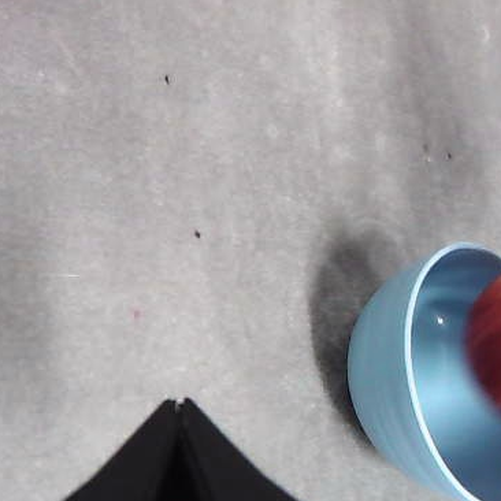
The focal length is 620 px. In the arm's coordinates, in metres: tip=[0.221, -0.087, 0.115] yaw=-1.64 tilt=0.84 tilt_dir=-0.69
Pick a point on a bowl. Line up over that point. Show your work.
Bowl: at (427, 389)
Going straight down, the gripper lands at: (10, 459)
Offset right in the image ≈ 0.225 m
Offset up in the image ≈ 0.039 m
Image right, in the arm's axes = (cos(yaw), sin(yaw)) = (cos(-1.64), sin(-1.64)) = (-0.069, -0.998)
Image up, in the arm's axes = (-sin(yaw), cos(yaw)) = (0.998, -0.069)
Move = offset right × image right + offset up × image up = 0.225 × (-0.069, -0.998) + 0.039 × (0.998, -0.069) = (0.023, -0.227) m
Target = tip + move = (0.221, -0.087) + (0.023, -0.227) = (0.244, -0.314) m
Distance to move = √(0.023² + (-0.227)²) = 0.228 m
Already lined up (within 0.02 m)? 0.228 ≥ 0.02, so no
